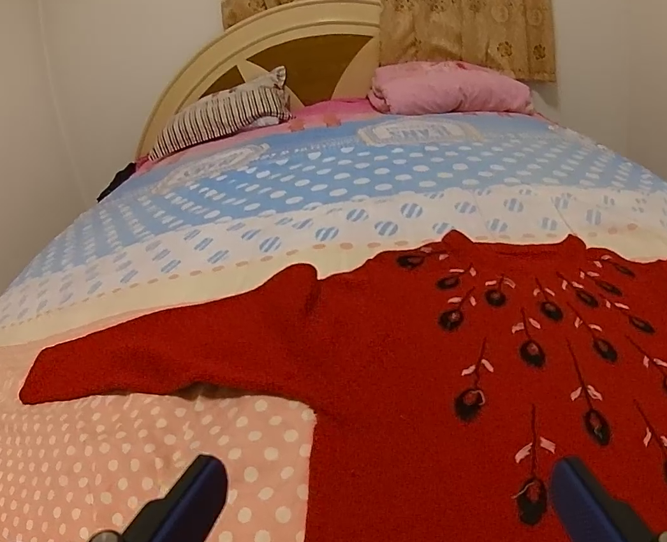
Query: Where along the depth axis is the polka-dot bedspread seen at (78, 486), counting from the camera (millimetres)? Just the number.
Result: 217
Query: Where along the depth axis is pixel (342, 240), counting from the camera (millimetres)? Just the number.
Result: 457
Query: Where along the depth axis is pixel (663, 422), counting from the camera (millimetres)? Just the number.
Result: 169
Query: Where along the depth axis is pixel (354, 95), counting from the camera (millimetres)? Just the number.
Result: 1619
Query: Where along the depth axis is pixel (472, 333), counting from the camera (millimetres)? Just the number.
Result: 275
